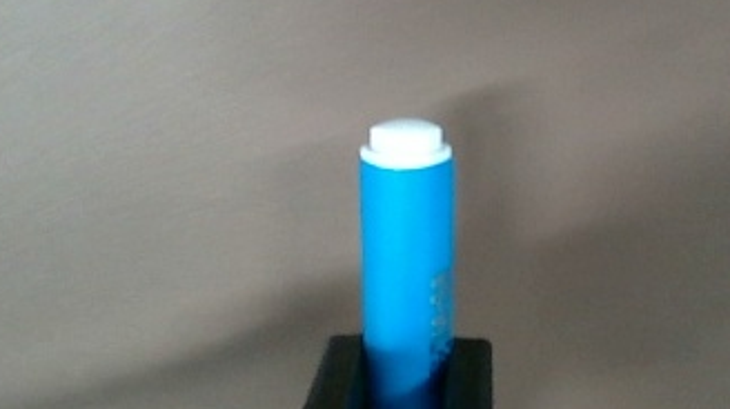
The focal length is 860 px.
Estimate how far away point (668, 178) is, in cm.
18.6
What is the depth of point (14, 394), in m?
0.19
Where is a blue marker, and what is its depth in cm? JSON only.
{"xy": [408, 170], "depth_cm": 13.8}
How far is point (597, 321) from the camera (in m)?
0.19
